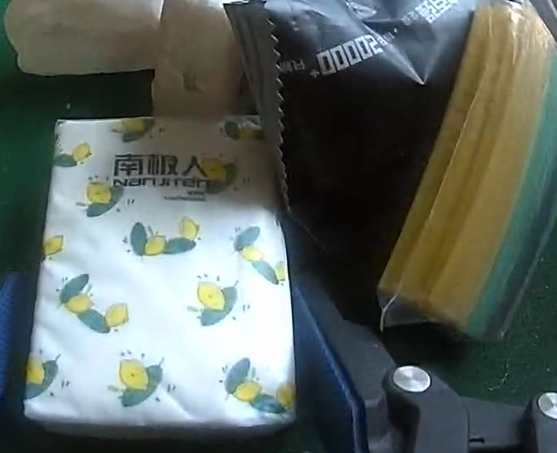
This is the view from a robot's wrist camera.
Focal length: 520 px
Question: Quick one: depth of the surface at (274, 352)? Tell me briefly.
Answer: The camera sees the surface at (274, 352) at a depth of 9.8cm.

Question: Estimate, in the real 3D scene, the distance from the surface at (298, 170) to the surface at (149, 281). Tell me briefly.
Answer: Measured point to point, the surface at (298, 170) and the surface at (149, 281) are 4.0cm apart.

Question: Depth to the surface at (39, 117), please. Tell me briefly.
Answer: Seen from the camera, the surface at (39, 117) lies at a depth of 14.6cm.

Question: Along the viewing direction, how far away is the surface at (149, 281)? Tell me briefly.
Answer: From where the picture was taken, the surface at (149, 281) is about 9.9cm away.

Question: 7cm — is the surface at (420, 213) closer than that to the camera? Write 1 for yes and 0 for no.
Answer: 0

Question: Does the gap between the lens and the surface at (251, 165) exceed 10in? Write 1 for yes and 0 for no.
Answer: 0

